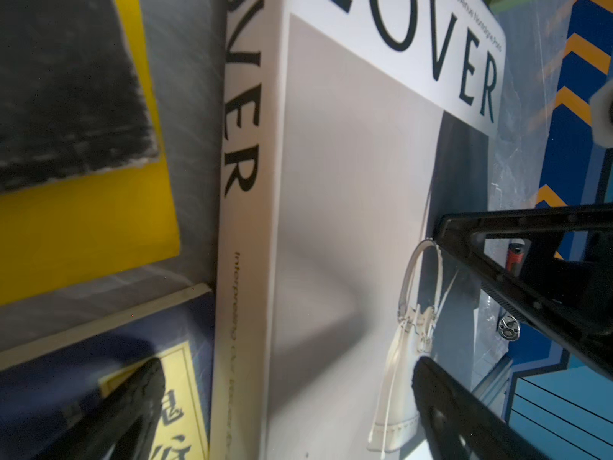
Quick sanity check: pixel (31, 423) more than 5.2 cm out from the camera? yes
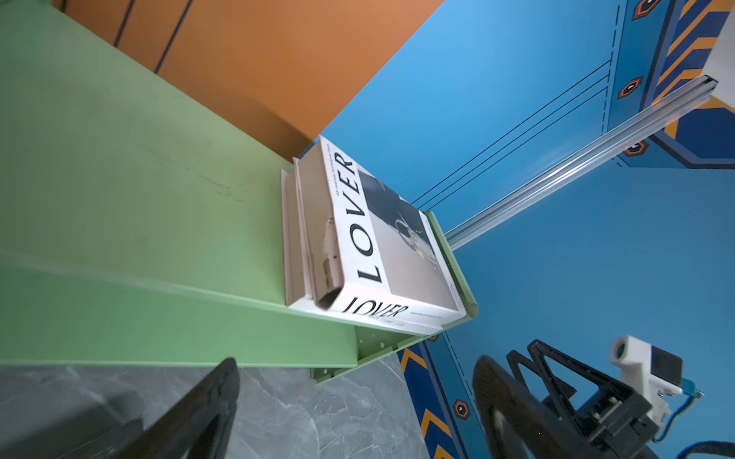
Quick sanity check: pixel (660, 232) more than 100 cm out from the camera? no
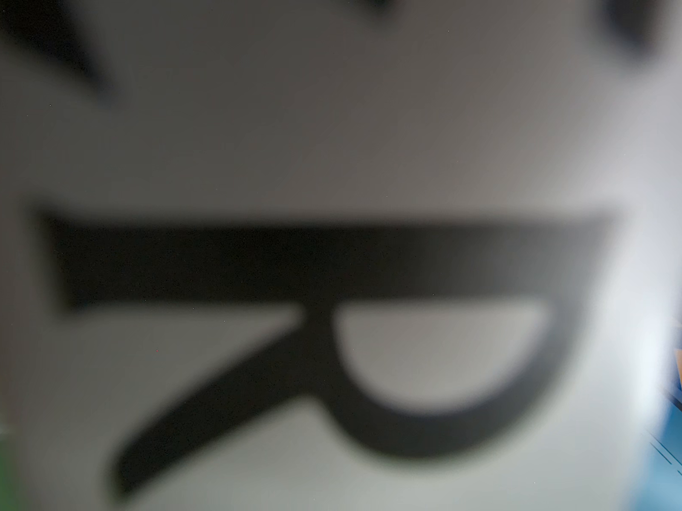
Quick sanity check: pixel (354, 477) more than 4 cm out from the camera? yes
